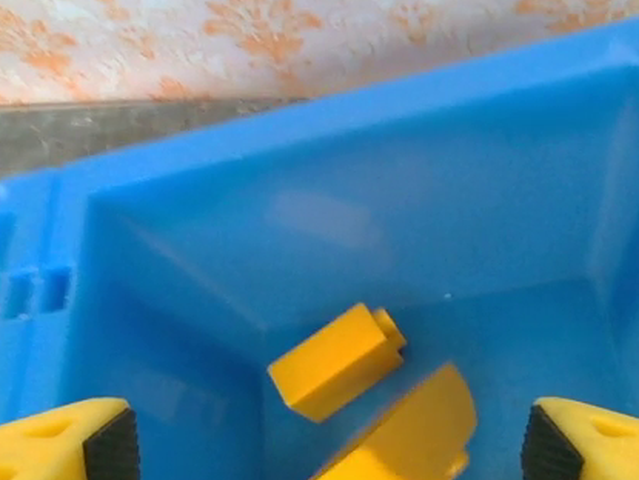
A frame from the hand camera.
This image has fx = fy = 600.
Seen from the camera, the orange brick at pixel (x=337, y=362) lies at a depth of 7.8 inches.
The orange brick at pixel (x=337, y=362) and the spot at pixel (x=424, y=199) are 2.6 inches apart.
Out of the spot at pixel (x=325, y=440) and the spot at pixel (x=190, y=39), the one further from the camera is the spot at pixel (x=190, y=39).
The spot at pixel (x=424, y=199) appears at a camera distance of 6.4 inches.
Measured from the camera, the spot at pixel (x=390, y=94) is 5.4 inches away.
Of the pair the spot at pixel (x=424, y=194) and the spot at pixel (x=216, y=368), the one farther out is the spot at pixel (x=216, y=368).
